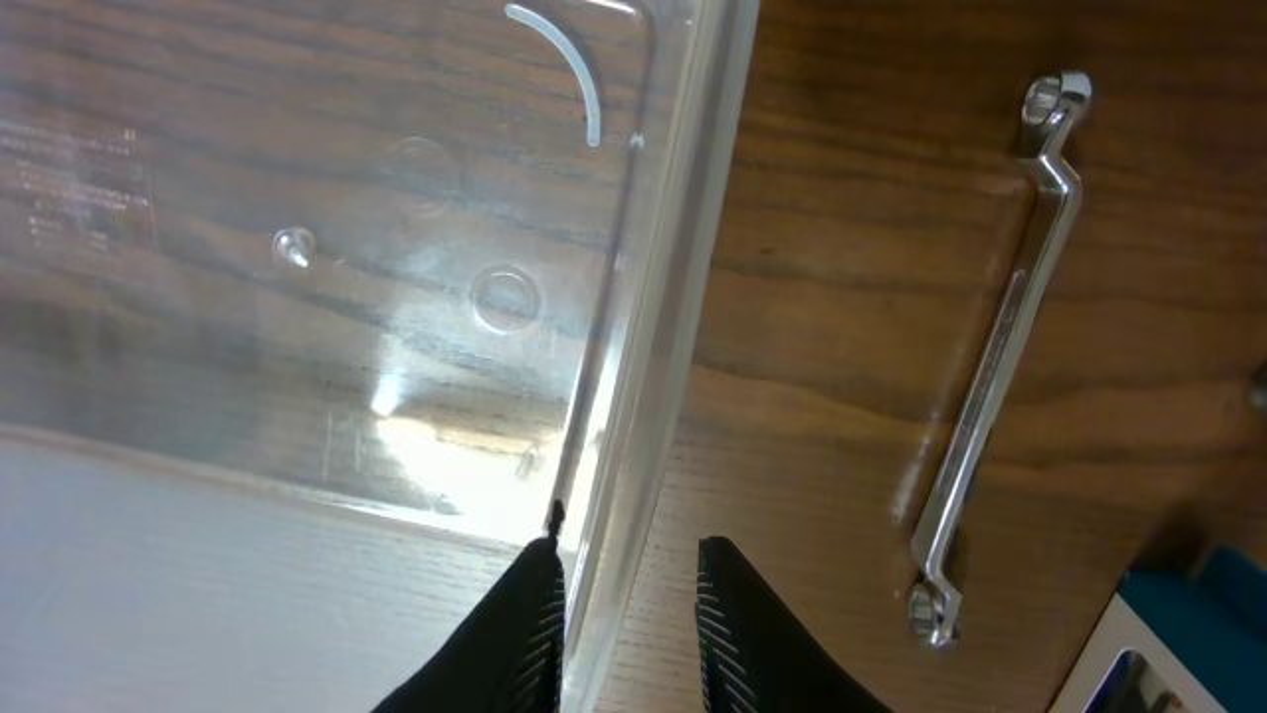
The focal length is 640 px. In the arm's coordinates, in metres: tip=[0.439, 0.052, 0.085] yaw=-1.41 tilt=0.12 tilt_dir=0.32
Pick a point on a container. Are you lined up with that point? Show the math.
Container: at (363, 204)
Spot straight below the gripper: (636, 372)
Gap right in the image ≈ -0.075 m
Gap up in the image ≈ 0.048 m
Image right, in the arm's axes = (cos(yaw), sin(yaw)) = (cos(-1.41), sin(-1.41)) = (0.160, -0.987)
Image up, in the arm's axes = (-sin(yaw), cos(yaw)) = (0.987, 0.160)
Move = gap right × image right + gap up × image up = -0.075 × (0.160, -0.987) + 0.048 × (0.987, 0.160) = (0.035, 0.082) m
Target = tip + move = (0.439, 0.052) + (0.035, 0.082) = (0.474, 0.134) m
Length of the move = √(0.035² + 0.082²) = 0.089 m
Lined up (within 0.02 m)? 0.089 ≥ 0.02, so no
